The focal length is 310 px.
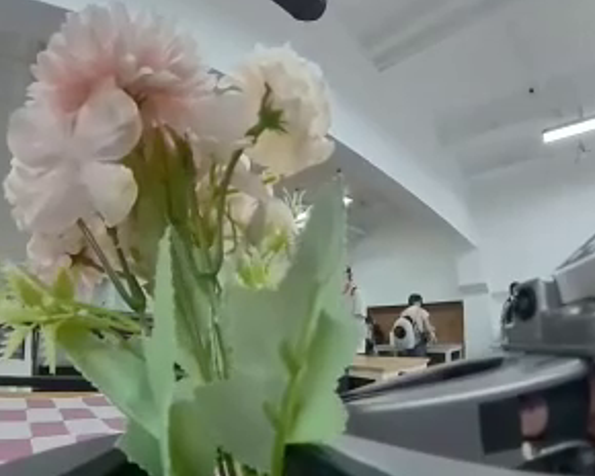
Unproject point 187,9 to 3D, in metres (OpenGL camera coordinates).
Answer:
(-0.515, 1.282, -1.455)

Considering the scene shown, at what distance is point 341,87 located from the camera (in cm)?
254.3

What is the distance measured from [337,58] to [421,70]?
1.441m

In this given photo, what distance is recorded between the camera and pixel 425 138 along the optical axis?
399.9 cm

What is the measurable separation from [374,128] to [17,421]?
304.5 centimetres

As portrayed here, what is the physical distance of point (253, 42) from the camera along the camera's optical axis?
1798 millimetres

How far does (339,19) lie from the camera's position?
2920mm

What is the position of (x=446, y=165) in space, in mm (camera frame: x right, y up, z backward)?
(2128, 1043, -4455)

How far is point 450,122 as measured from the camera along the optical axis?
427.1cm

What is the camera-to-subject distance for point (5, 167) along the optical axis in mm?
3861

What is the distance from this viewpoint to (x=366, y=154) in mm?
2527

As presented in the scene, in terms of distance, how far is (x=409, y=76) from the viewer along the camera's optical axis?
3.595 metres

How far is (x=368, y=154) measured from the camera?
256.2 cm

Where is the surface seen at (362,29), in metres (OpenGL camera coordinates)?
(0.764, 2.161, -3.080)

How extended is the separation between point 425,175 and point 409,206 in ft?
1.654

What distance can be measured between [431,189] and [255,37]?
268.3cm
